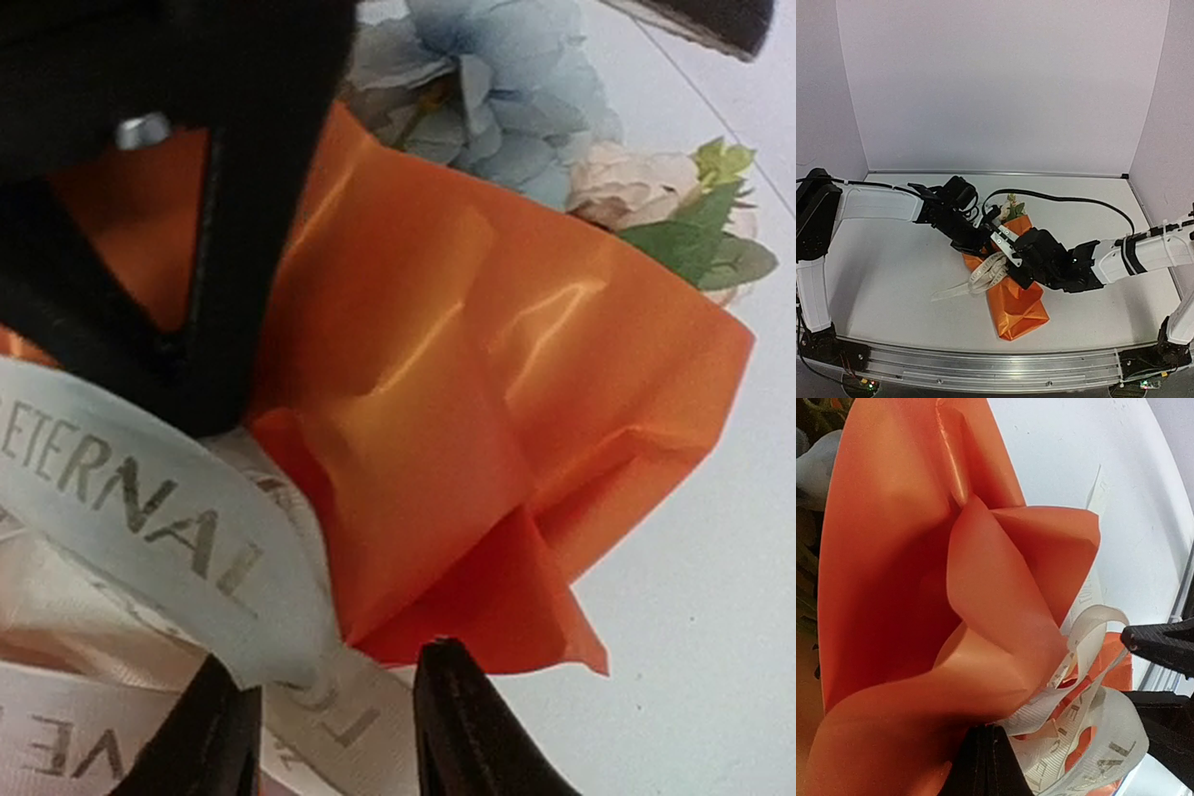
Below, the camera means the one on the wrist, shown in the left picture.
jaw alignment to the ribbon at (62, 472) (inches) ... left: 1.7, up: 1.1
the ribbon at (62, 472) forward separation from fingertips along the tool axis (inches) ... 0.5
